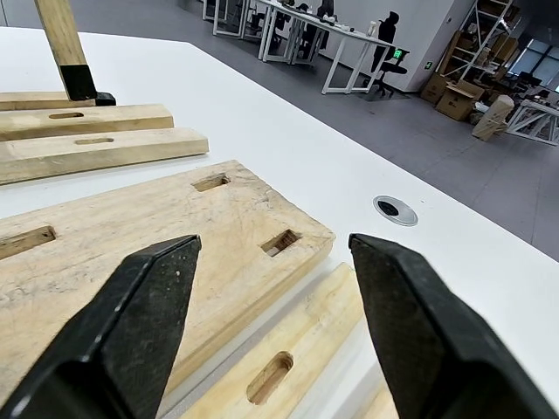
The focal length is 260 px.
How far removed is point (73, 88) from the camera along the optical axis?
0.926ft

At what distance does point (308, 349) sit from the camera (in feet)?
0.50

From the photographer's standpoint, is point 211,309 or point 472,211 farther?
point 472,211

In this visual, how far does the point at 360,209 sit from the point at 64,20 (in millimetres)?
353

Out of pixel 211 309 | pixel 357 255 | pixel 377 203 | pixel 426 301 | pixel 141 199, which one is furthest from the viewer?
pixel 377 203

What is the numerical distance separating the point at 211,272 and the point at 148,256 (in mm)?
99

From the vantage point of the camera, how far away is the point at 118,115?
0.938ft

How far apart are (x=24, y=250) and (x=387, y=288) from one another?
202 mm

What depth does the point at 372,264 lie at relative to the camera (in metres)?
0.08

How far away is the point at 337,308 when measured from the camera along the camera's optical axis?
179 millimetres

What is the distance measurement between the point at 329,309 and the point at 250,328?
54 millimetres

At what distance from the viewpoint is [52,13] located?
0.759ft

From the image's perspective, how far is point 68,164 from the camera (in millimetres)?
231

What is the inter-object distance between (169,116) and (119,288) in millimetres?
308

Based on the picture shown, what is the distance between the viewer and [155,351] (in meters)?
0.07

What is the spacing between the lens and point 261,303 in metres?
0.17

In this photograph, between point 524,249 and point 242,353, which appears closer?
point 242,353

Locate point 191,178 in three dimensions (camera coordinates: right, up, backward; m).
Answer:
(-0.076, 0.042, -0.238)

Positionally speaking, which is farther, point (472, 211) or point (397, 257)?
point (472, 211)

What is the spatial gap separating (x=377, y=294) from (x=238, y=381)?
0.301 ft

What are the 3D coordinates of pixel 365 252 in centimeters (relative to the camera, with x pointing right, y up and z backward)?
(3.0, -0.9, -8.9)

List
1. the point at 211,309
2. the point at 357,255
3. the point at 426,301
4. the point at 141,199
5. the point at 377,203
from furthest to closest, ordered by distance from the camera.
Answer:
the point at 377,203
the point at 141,199
the point at 211,309
the point at 357,255
the point at 426,301

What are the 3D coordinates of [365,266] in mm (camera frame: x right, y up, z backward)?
(30, -14, -89)
